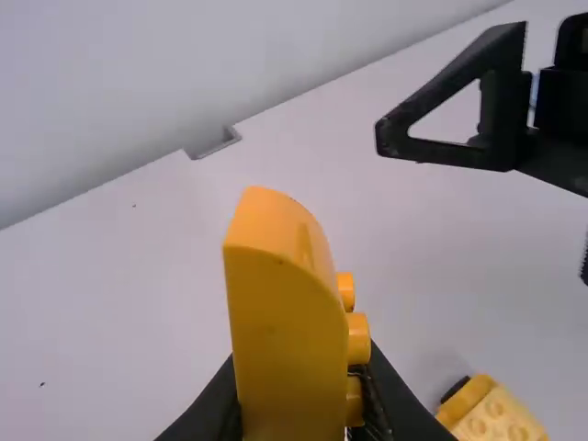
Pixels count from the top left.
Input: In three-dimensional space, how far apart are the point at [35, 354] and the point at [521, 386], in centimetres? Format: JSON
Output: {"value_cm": 36.8}
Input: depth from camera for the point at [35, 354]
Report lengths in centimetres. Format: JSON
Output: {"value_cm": 27.8}
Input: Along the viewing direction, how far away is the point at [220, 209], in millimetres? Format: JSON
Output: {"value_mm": 363}
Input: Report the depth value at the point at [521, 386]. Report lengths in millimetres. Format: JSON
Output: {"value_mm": 255}
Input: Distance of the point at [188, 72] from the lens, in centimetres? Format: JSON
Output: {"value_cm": 39.2}
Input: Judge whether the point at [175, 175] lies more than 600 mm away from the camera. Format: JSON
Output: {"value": false}
